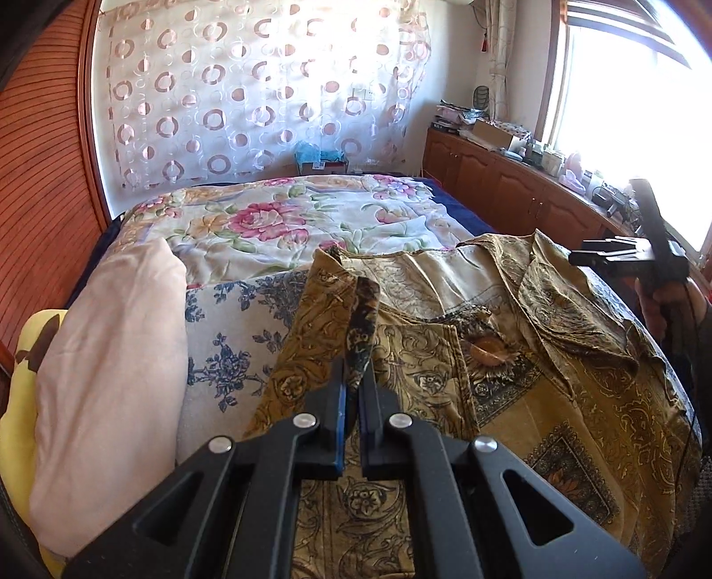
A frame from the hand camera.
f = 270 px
1. Which object lies further away from the lens, the surface at (286,128) or the surface at (520,267)?
Options: the surface at (286,128) | the surface at (520,267)
the surface at (286,128)
2. please estimate depth for the surface at (486,221)
Options: 2996 millimetres | 1582 millimetres | 5674 millimetres | 10745 millimetres
1582 millimetres
3. What's the distance between the surface at (520,267) and the surface at (191,396)?
Options: 343 millimetres | 199 millimetres
343 millimetres
4. Checking: how far is the surface at (191,396) from my camera right now?
Options: 145 millimetres | 301 millimetres
145 millimetres
5. Is the surface at (413,354) at a shallower depth than the surface at (211,133)?
Options: Yes | No
Yes
6. Give me the depth of the surface at (236,397).
Options: 148 millimetres | 322 millimetres
148 millimetres
7. Determine the distance from the surface at (413,354) to the surface at (211,133).
Options: 941 millimetres | 1854 millimetres
1854 millimetres
